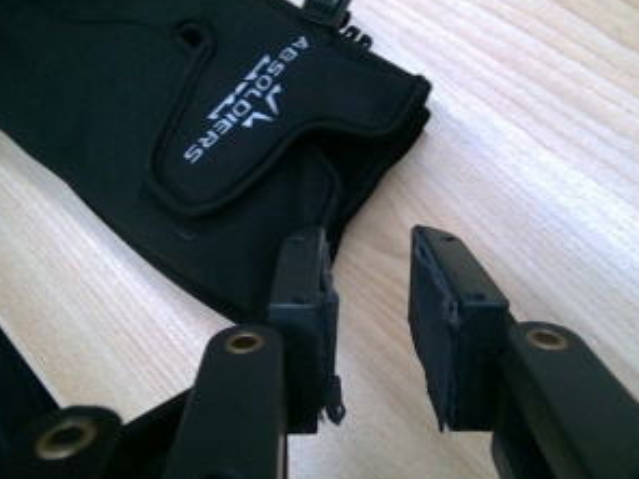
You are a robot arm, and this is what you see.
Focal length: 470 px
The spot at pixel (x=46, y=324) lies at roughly 16.6 centimeters from the camera.
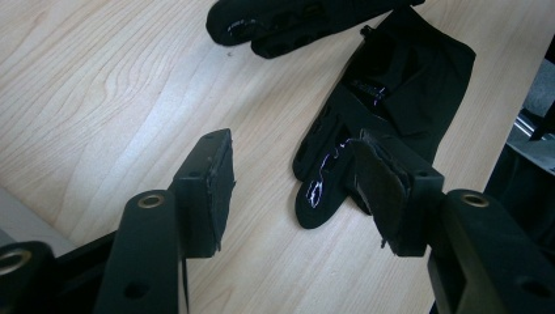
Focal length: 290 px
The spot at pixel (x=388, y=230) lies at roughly 8.6 centimeters from the camera.
